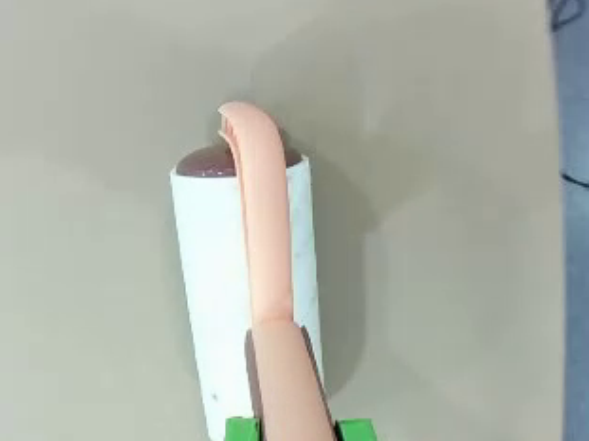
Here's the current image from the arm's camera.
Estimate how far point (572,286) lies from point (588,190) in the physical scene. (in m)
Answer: 0.179 m.
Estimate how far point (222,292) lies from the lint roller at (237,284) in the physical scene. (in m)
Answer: 0.006 m.
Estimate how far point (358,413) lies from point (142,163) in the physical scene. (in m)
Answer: 0.133 m.
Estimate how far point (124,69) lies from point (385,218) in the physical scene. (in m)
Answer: 0.113 m.
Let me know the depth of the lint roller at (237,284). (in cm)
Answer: 20.4 cm.
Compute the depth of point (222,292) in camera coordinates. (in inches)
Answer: 8.1 in.
